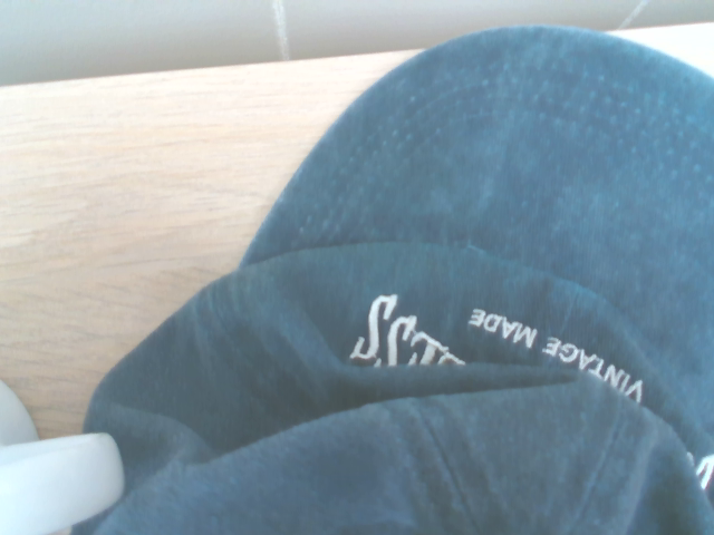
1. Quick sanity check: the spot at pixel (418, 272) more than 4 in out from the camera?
Yes.
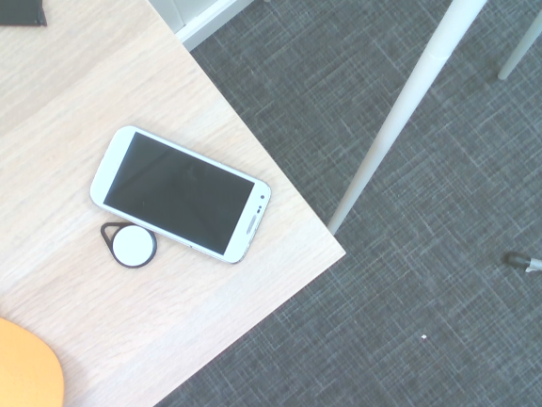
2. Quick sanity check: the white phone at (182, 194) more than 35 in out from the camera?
No.
